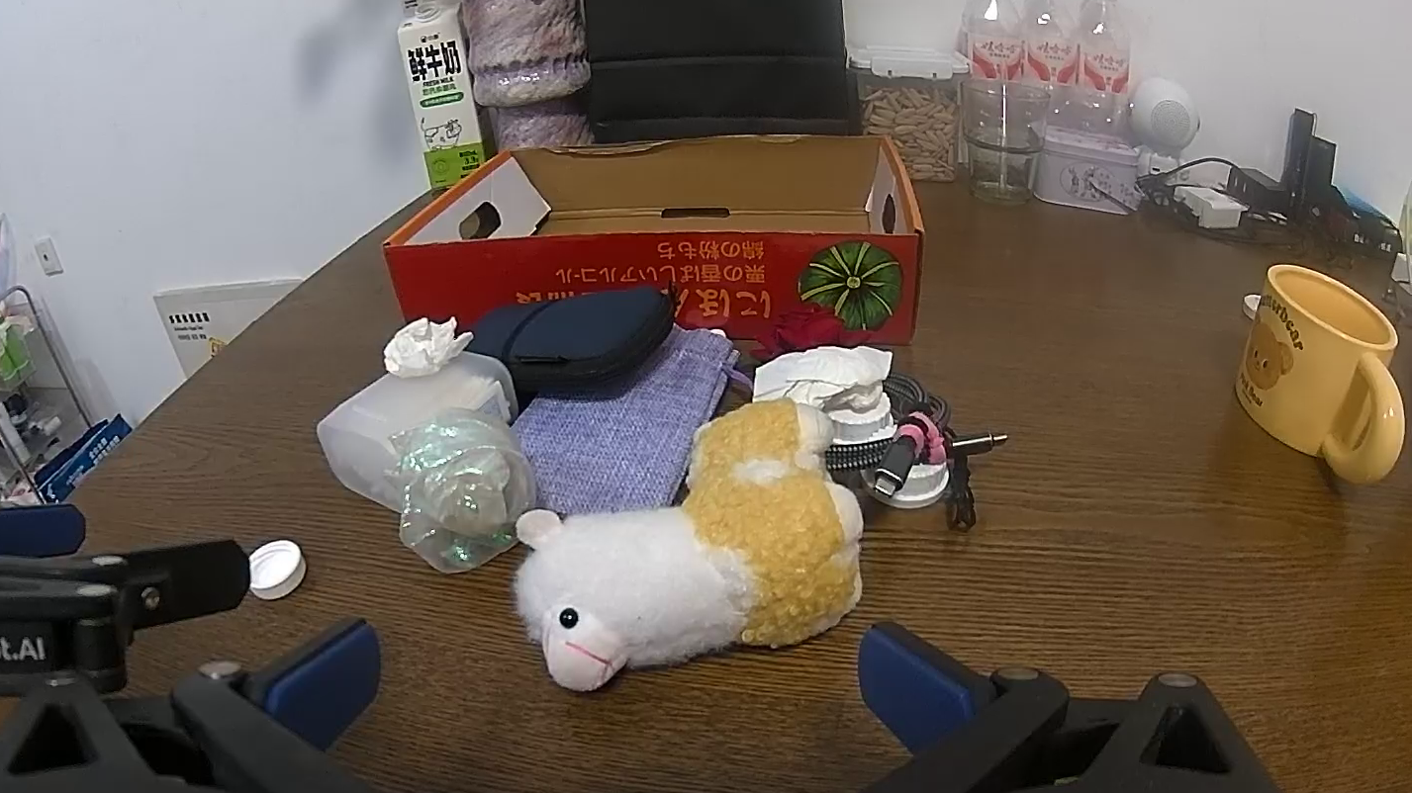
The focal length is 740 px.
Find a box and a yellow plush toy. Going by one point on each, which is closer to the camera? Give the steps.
Box: at (782, 239), depth ≈ 38.4 cm
Yellow plush toy: at (755, 561), depth ≈ 22.8 cm
Comparison: 22.8 < 38.4
Answer: yellow plush toy
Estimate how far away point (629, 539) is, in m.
0.243
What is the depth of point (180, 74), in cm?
91.5
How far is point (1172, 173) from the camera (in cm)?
57.7
